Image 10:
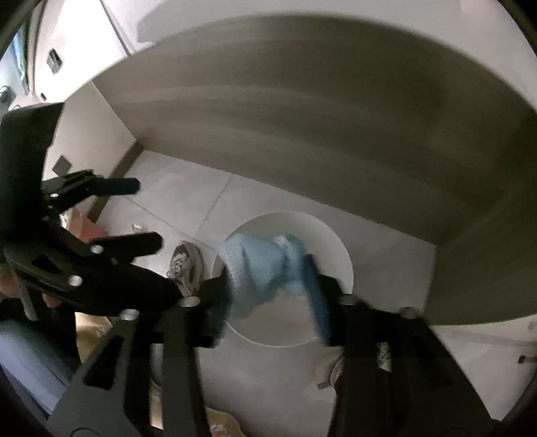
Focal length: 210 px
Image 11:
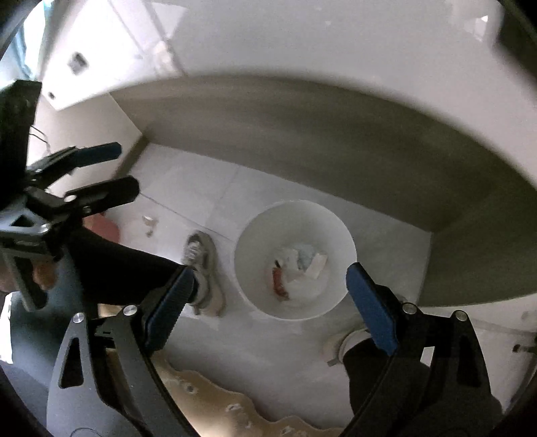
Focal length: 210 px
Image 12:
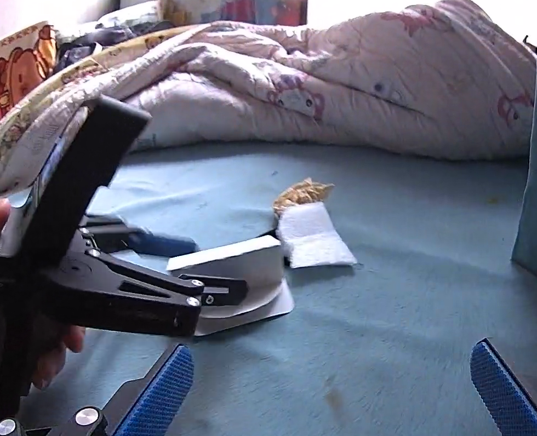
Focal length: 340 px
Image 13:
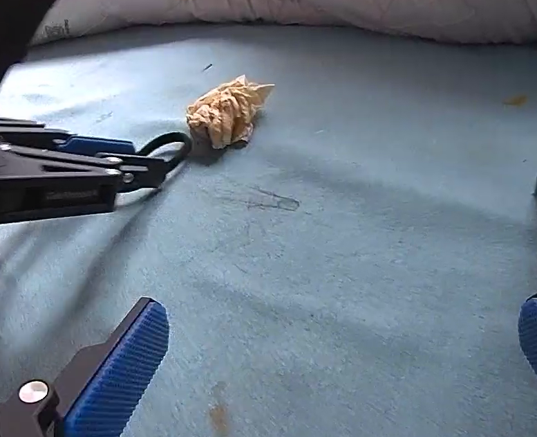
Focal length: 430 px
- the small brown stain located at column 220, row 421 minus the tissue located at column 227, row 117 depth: -121 mm
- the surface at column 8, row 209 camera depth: 148 mm
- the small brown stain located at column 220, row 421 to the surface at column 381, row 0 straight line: 384 mm
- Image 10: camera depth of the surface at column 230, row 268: 106 mm
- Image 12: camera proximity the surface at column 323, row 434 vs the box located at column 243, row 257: The surface at column 323, row 434
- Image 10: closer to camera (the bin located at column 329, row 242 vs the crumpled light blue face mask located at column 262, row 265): The crumpled light blue face mask
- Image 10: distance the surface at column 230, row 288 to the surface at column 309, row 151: 429 mm
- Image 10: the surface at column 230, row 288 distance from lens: 99 mm
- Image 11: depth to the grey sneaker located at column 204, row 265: 598 mm
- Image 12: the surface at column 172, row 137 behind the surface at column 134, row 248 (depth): 341 mm
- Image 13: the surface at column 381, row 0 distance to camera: 368 mm
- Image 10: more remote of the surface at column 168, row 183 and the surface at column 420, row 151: The surface at column 168, row 183
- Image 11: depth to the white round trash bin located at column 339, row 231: 421 mm
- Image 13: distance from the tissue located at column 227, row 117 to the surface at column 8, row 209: 161 mm
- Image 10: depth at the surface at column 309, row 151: 467 mm
